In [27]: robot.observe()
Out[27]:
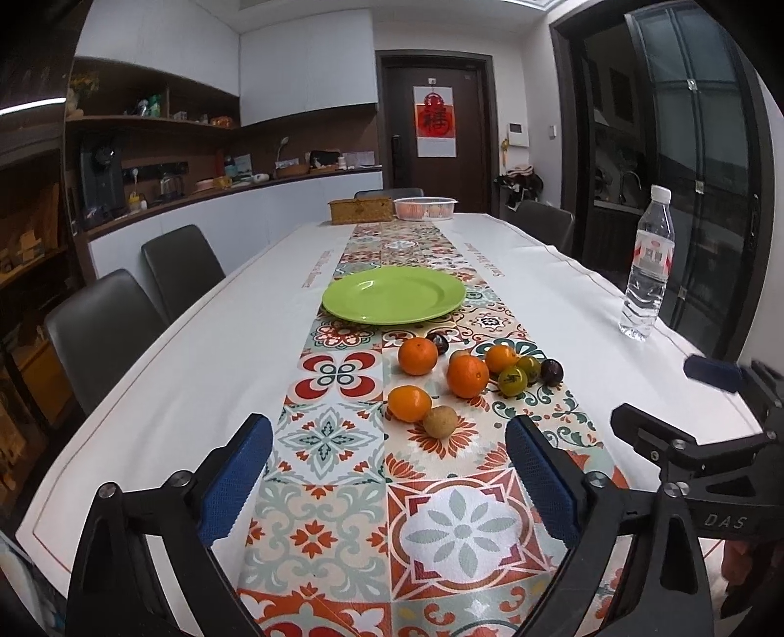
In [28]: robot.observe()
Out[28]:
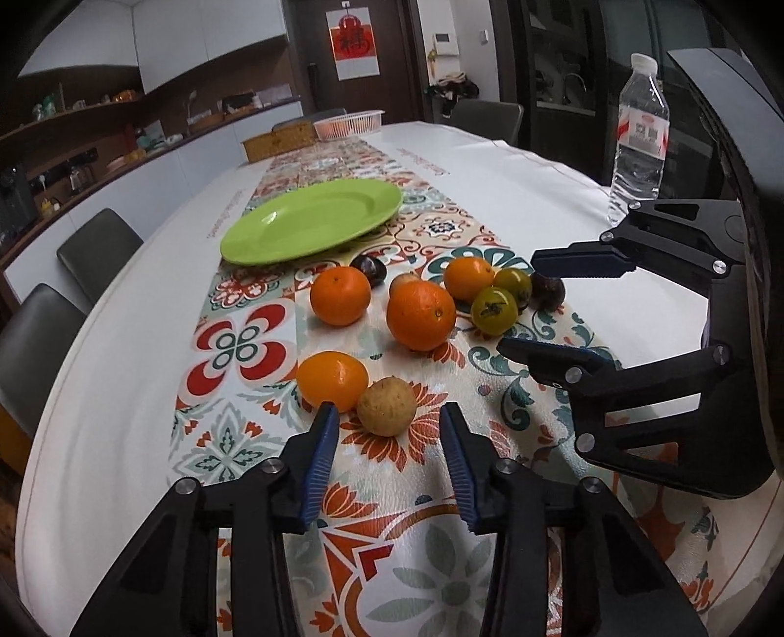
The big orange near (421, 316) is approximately 3.9cm in width.
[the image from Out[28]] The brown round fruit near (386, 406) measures 2.7cm across.
